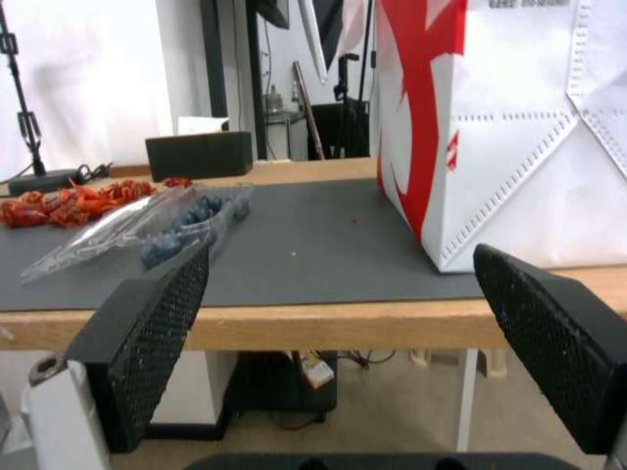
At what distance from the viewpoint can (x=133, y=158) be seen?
0.86m

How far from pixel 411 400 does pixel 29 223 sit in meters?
1.21

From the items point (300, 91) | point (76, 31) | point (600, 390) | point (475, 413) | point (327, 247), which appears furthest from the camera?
point (300, 91)

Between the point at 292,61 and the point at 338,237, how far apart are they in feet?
8.51

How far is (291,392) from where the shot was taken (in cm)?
118.5

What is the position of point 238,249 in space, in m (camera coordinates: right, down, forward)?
(-0.084, 0.009, 0.349)

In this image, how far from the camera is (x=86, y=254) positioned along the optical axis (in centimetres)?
30.7

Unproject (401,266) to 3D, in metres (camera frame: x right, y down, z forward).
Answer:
(0.079, 0.019, 0.287)

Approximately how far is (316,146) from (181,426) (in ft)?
6.51

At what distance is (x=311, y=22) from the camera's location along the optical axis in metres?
1.24

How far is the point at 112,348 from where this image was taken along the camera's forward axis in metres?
0.07

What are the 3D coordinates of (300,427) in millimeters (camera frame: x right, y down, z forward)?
(-52, 517, 1154)

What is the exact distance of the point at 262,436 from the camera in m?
1.13

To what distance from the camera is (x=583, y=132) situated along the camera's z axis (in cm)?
23.6

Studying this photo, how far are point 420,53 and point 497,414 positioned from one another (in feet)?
4.02

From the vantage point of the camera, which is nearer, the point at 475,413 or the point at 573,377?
the point at 573,377

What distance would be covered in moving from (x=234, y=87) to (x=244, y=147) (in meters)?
0.54

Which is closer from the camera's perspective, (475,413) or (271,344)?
(271,344)

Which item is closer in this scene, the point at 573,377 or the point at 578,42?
the point at 573,377

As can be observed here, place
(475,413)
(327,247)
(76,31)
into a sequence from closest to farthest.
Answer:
(327,247) → (76,31) → (475,413)

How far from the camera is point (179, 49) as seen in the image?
920mm

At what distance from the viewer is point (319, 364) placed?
1.26 m

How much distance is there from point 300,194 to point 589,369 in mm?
483
